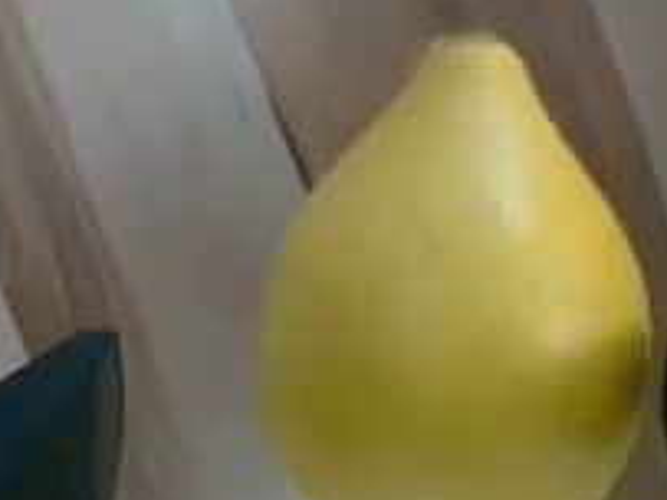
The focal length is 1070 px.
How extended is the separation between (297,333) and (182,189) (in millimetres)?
37

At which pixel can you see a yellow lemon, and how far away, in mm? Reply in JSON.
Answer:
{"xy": [458, 320], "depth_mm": 107}

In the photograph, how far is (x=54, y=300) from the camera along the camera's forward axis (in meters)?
0.146

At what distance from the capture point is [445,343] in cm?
10.7

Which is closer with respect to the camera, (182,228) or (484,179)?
(484,179)

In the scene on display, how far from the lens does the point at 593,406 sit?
0.361 ft

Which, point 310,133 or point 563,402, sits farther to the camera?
point 310,133

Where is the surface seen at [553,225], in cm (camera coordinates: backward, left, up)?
(-10.9, -2.2, 0.3)

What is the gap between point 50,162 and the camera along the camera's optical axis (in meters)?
0.144

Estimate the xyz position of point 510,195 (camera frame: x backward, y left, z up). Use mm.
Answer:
(-109, -18, 6)

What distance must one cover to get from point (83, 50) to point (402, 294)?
61 millimetres

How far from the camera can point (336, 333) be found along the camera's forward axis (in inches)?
4.41

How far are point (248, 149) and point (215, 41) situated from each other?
0.015 meters

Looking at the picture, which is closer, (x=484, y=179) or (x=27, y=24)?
(x=484, y=179)

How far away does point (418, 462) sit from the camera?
110mm

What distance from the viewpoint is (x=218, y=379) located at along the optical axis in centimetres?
14.7

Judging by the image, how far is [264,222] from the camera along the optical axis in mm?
144
